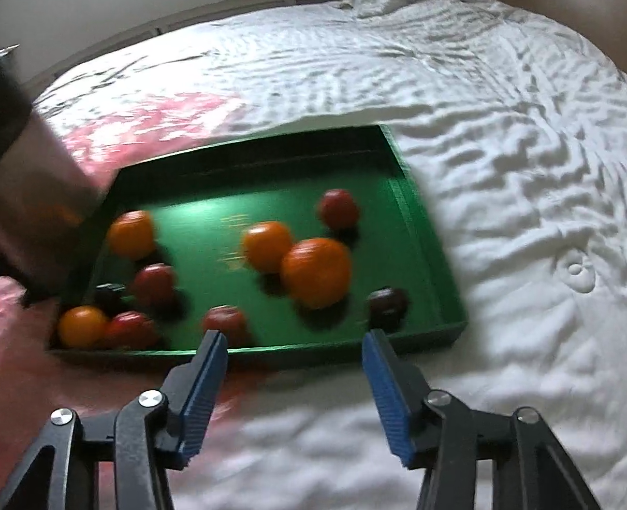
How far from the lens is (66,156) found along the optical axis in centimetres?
22.7

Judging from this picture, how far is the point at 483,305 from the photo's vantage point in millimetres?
198

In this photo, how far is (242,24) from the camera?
90.7 cm

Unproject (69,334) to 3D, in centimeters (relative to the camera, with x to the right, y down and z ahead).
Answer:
(-17.8, 5.9, 17.8)

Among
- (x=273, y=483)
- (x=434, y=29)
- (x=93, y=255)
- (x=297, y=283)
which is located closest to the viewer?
(x=273, y=483)

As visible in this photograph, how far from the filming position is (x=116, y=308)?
21.4 cm

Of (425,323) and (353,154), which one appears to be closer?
(425,323)

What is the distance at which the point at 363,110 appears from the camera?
1.180 feet

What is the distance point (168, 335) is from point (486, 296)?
0.23 m

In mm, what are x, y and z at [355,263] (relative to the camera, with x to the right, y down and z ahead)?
(31, 6, 236)

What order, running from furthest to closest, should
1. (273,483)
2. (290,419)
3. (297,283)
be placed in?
1. (297,283)
2. (290,419)
3. (273,483)

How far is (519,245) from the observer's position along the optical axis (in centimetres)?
22.1

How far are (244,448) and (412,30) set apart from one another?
926 millimetres

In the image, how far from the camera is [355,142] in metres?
0.31

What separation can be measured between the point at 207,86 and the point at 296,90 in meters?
0.18

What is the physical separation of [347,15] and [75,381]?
3.948ft

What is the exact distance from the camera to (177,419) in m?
0.07

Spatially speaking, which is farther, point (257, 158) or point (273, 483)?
point (257, 158)

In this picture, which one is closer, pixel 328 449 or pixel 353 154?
pixel 328 449

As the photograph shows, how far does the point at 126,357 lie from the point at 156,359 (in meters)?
0.02

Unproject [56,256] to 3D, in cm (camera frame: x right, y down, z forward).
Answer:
(-24.2, 0.2, 22.9)

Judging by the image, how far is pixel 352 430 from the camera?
0.499 ft

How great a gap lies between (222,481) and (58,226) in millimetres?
252
